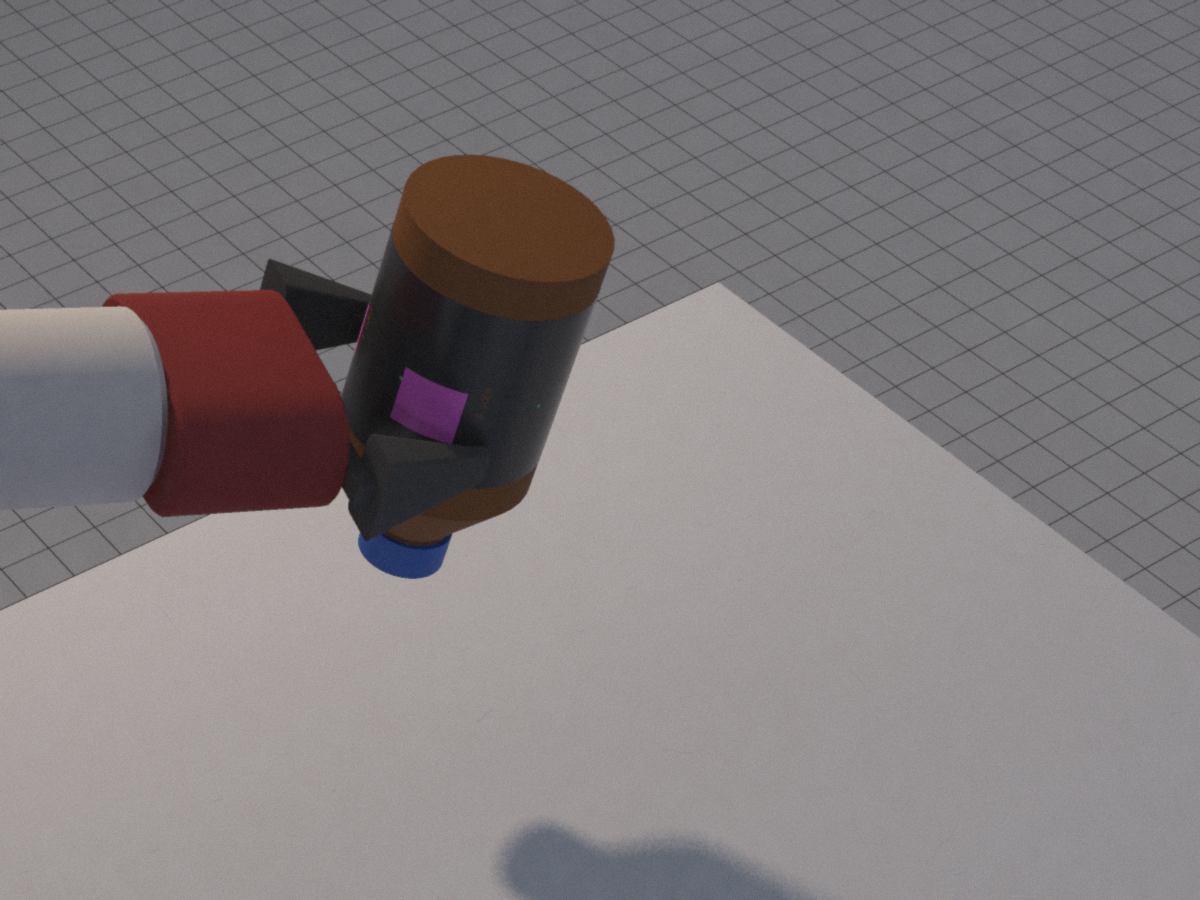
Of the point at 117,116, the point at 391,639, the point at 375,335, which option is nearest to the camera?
the point at 375,335

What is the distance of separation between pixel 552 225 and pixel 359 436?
0.306ft

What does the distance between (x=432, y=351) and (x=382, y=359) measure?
0.022m

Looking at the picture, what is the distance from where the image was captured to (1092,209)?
295.8 centimetres

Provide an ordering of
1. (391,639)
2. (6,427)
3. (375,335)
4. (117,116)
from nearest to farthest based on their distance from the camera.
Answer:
(6,427), (375,335), (391,639), (117,116)

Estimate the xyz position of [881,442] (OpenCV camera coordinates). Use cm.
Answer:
(11.3, -0.3, 117.6)

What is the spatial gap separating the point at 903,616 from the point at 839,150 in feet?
6.529

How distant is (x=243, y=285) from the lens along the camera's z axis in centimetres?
286.6

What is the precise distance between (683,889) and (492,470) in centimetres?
16.4

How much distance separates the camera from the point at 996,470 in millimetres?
2637

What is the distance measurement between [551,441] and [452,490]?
0.850 feet

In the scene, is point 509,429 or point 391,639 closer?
point 509,429

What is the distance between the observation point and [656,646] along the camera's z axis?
108.3cm

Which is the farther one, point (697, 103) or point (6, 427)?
point (697, 103)

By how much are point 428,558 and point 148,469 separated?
0.435 ft

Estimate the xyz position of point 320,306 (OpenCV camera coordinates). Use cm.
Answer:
(-9.1, -4.7, 95.7)

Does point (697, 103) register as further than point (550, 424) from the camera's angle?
Yes

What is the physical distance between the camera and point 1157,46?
126.04 inches

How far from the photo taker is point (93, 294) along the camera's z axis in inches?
112.42

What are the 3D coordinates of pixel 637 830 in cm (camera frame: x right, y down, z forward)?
(1.3, 13.1, 101.1)

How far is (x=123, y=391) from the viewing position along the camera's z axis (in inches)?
34.13

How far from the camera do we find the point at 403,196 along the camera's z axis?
2.981 feet

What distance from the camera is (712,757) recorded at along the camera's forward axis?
103.8 centimetres
